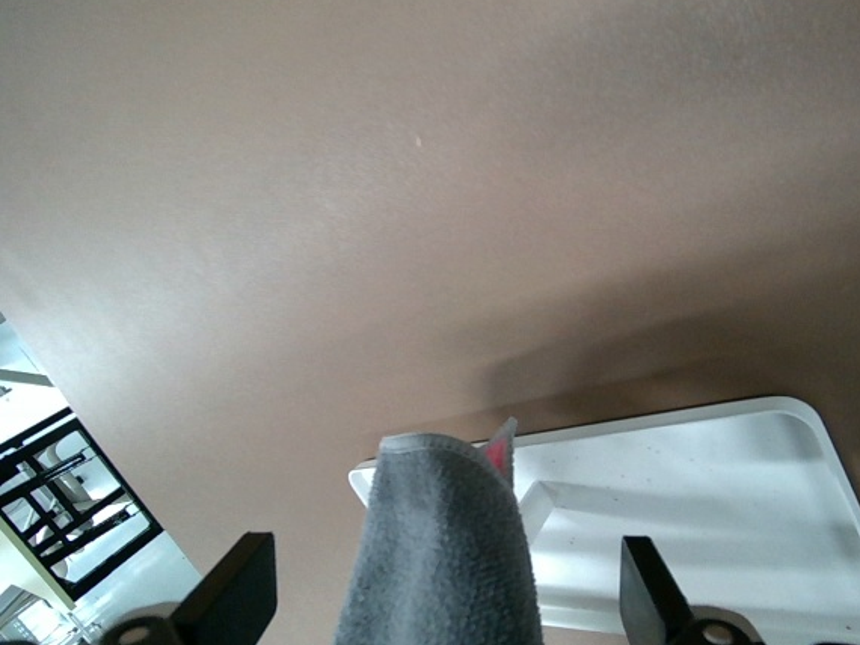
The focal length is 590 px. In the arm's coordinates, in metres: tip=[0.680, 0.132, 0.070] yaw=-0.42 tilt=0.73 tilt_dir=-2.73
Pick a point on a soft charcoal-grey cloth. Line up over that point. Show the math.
Soft charcoal-grey cloth: at (441, 565)
Spot straight below the gripper: (451, 545)
Gap right in the image ≈ 0.006 m
Gap up in the image ≈ 0.010 m (measured parallel to the ground, though from here the point appears below the landing spot)
Image right, in the arm's axes = (cos(yaw), sin(yaw)) = (cos(-0.42), sin(-0.42)) = (0.913, -0.408)
Image up, in the arm's axes = (-sin(yaw), cos(yaw)) = (0.408, 0.913)
Move = gap right × image right + gap up × image up = 0.006 × (0.913, -0.408) + 0.010 × (0.408, 0.913) = (0.010, 0.007) m
Target = tip + move = (0.680, 0.132) + (0.010, 0.007) = (0.690, 0.139) m
Distance to move = √(0.010² + 0.007²) = 0.012 m
Lined up before moving (within 0.02 m)? 0.012 < 0.02, so yes
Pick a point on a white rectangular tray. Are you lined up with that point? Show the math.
White rectangular tray: at (724, 505)
Spot straight below the gripper: (451, 545)
Gap right in the image ≈ 0.064 m
Gap up in the image ≈ -0.021 m (measured parallel to the ground, though from here the point appears above the landing spot)
Image right, in the arm's axes = (cos(yaw), sin(yaw)) = (cos(-0.42), sin(-0.42)) = (0.913, -0.408)
Image up, in the arm's axes = (-sin(yaw), cos(yaw)) = (0.408, 0.913)
Move = gap right × image right + gap up × image up = 0.064 × (0.913, -0.408) + (-0.021) × (0.408, 0.913) = (0.050, -0.045) m
Target = tip + move = (0.680, 0.132) + (0.050, -0.045) = (0.730, 0.087) m
Distance to move = √(0.050² + (-0.045)²) = 0.067 m
Lined up (within 0.02 m)? 0.067 ≥ 0.02, so no
